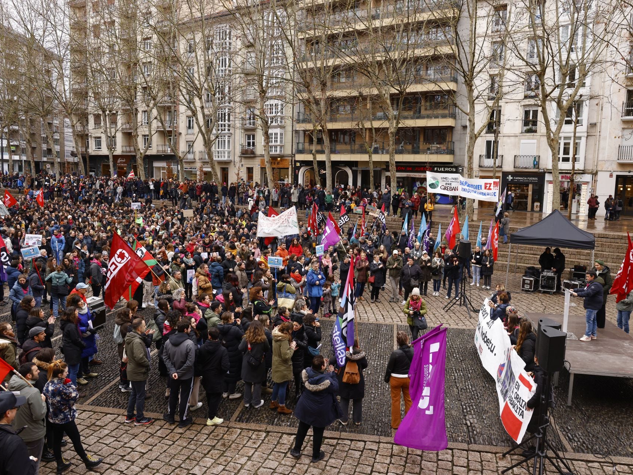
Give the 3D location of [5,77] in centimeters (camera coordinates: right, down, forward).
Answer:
(-2683, -1377, 4184)

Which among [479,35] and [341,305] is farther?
[479,35]

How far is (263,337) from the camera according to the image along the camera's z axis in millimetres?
8086

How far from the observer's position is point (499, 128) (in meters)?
39.5

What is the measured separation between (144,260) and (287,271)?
187 inches

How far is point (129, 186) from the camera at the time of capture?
36.1 m

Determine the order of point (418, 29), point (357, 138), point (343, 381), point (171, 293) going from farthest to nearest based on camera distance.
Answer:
point (357, 138) → point (418, 29) → point (171, 293) → point (343, 381)

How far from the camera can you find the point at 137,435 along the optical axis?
24.9 ft

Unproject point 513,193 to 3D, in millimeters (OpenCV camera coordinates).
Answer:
(16231, -3669, 40063)

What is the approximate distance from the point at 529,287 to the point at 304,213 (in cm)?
1505

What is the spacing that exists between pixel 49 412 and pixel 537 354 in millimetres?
6657

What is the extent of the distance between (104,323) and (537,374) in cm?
1026

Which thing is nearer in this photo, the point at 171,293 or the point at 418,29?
the point at 171,293

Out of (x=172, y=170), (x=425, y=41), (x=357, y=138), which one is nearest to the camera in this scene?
(x=425, y=41)

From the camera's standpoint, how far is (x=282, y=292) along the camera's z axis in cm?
1223

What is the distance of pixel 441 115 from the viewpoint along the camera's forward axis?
41970 millimetres

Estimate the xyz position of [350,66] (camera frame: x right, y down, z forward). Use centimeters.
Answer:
(215, -1075, 3047)

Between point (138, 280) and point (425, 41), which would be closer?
point (138, 280)

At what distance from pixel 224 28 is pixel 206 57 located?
5224mm

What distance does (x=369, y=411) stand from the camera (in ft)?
27.6

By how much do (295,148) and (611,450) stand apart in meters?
44.5

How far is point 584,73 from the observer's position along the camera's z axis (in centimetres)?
2189

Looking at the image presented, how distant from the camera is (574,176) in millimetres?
36845
